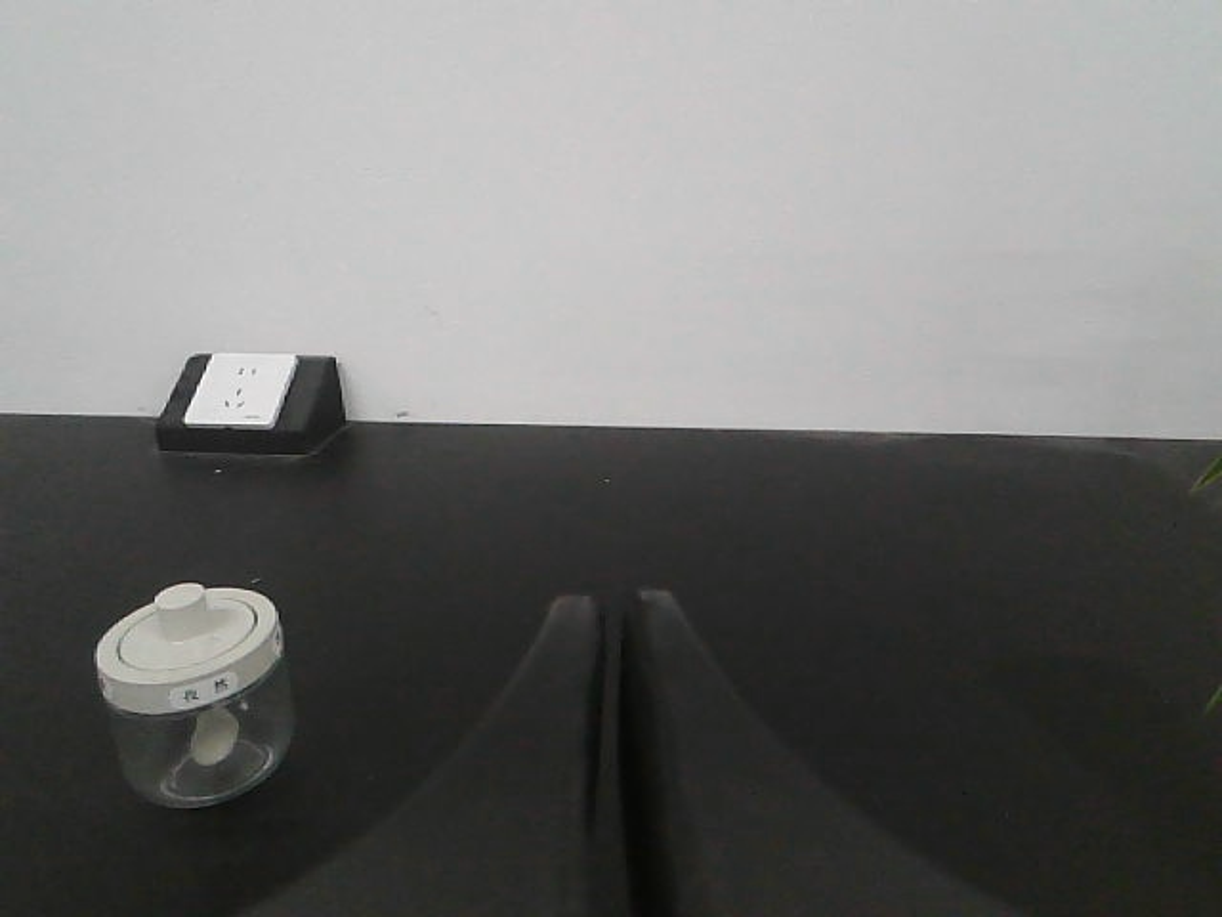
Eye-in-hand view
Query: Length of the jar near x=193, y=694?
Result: approximately 10.7 centimetres
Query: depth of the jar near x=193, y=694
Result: approximately 41.9 centimetres
